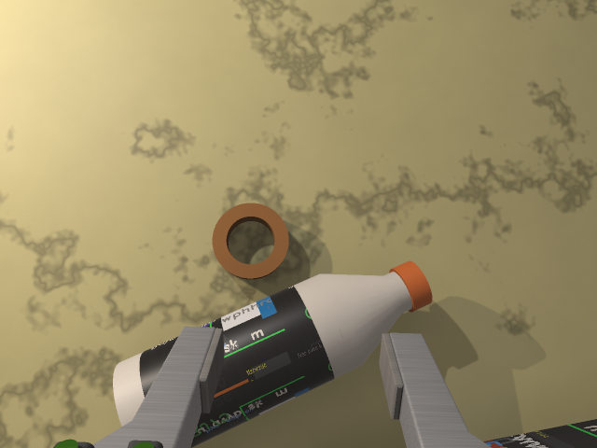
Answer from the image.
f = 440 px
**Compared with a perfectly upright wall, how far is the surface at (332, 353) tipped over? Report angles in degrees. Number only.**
66

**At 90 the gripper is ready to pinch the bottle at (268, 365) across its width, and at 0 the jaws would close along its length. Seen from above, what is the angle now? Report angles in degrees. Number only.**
25

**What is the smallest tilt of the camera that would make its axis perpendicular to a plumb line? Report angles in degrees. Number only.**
79

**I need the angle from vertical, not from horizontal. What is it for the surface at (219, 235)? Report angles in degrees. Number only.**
90

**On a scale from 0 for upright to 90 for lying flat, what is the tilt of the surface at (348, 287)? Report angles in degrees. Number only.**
43

